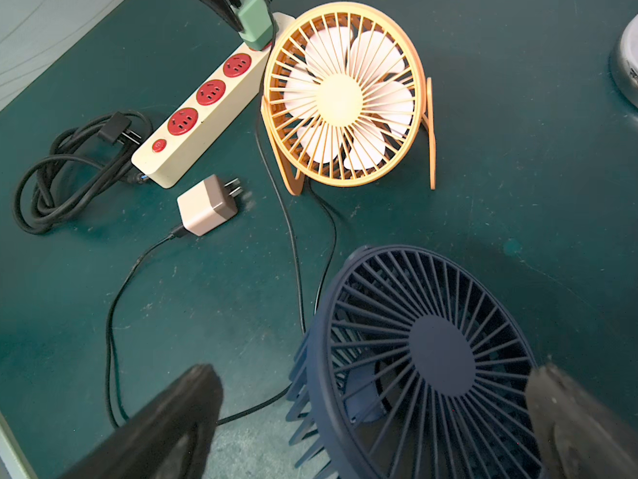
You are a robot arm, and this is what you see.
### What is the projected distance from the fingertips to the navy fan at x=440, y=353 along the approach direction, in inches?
Something like 2.1 in.

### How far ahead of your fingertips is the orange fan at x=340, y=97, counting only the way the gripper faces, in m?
Looks like 0.214 m.

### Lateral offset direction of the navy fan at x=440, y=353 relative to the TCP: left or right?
The navy fan at x=440, y=353? right.

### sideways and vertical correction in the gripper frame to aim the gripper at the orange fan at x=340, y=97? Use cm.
Move 2.2 cm to the left and 3.9 cm up.

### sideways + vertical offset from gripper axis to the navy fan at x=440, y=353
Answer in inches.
The sideways and vertical offset from the gripper's axis to the navy fan at x=440, y=353 is 1.5 in to the right and 2.0 in down.

